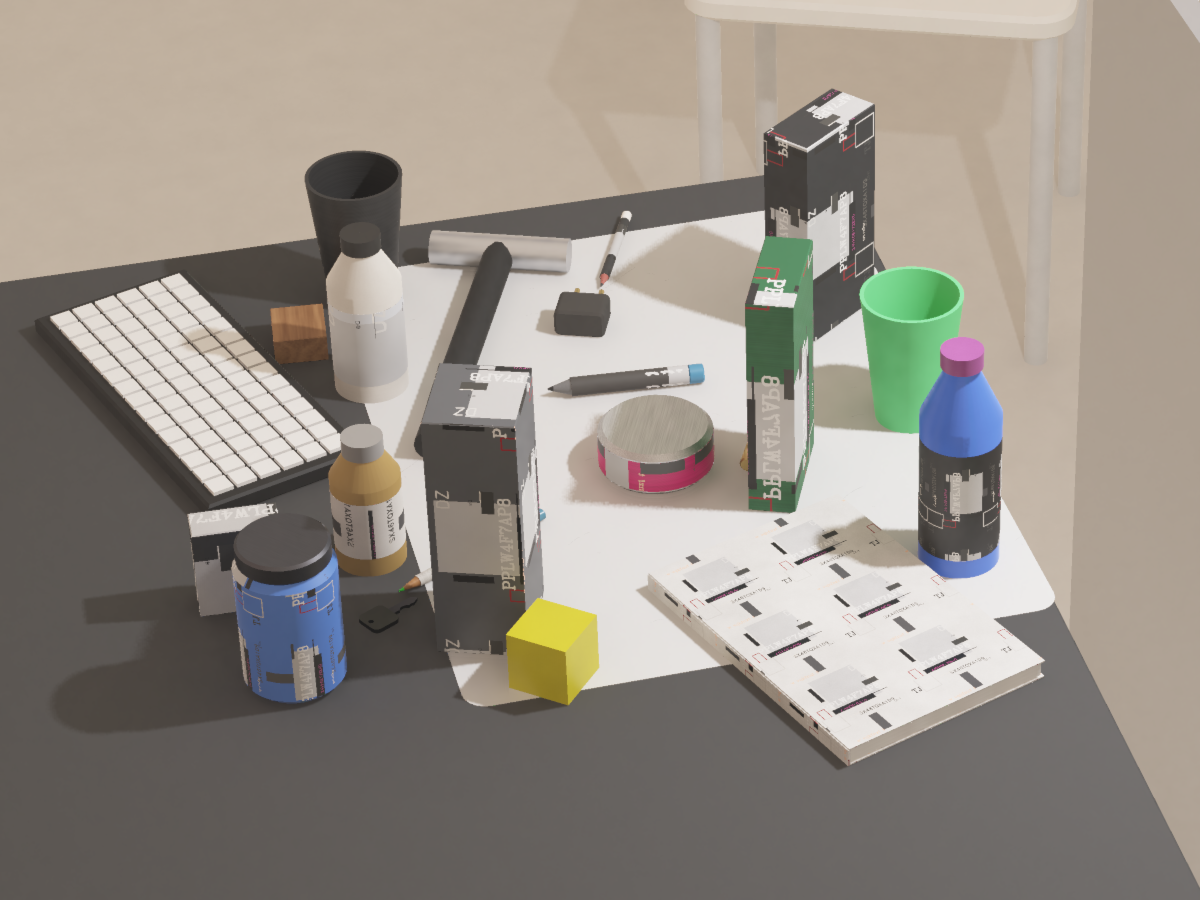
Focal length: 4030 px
In this image, the depth of the cup @ <907, 338> is roughly 291 centimeters.
The image puts the surface at <637, 424> at a depth of 293 centimeters.
Judging by eye, the key @ <384, 616> is 281 centimeters from the camera.
The Euclidean distance from the key @ <384, 616> to the surface at <1012, 243> measures 224 centimeters.
The camera sees the surface at <164, 399> at a depth of 301 centimeters.
The range offset of the surface at <89, 260> beyond the surface at <1090, 180> is 161 centimeters.
The bottle @ <366, 319> is at a depth of 299 centimeters.
Compared with the surface at <348, 462>, the surface at <1012, 243> is farther from the lens by 210 centimeters.
